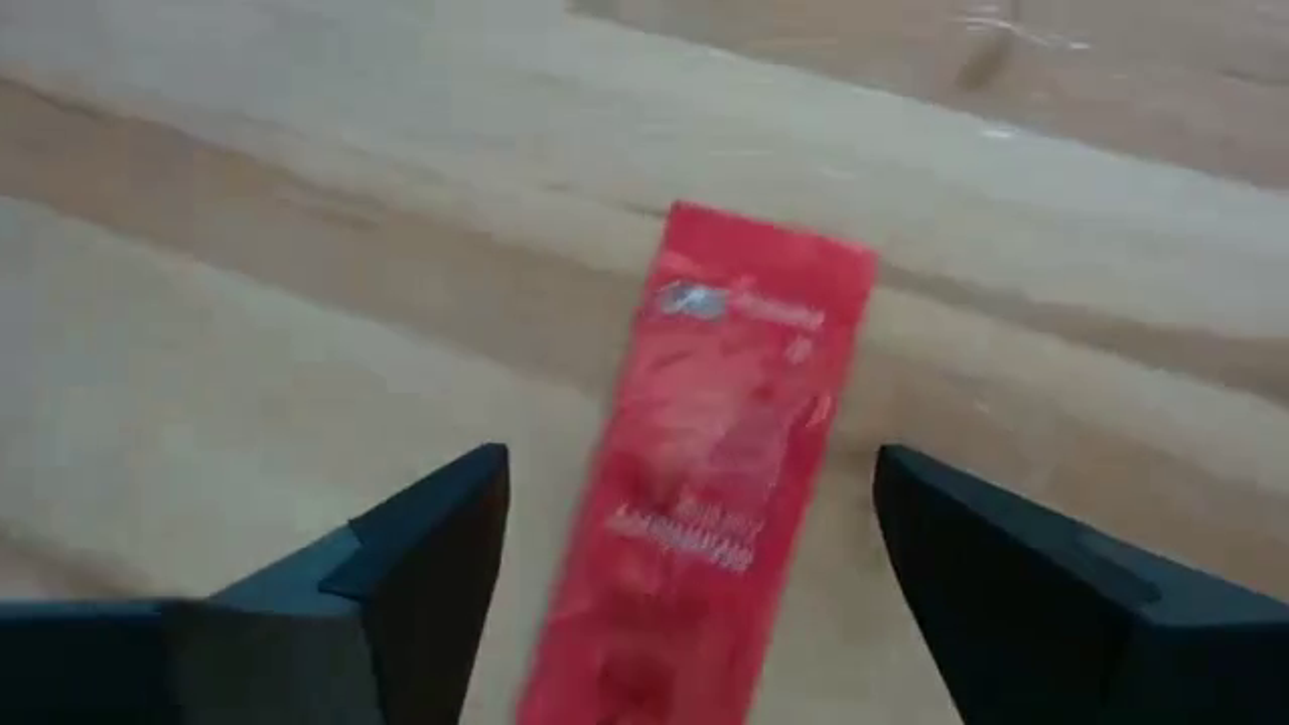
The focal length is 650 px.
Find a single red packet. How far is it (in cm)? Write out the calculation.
Position in the image: (703, 474)
Edge pixels: (595, 458), (802, 518)
Span in the image = sqrt((802 - 595)^2 + (518 - 458)^2) = 216 px
Physical span: about 4.6 cm
Distance from the camera = focal length * physical span / span in the image = 650 * 4.6 / 216 = 13.8 cm
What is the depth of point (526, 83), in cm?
15.7
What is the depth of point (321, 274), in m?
0.16
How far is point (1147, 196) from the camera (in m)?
0.14
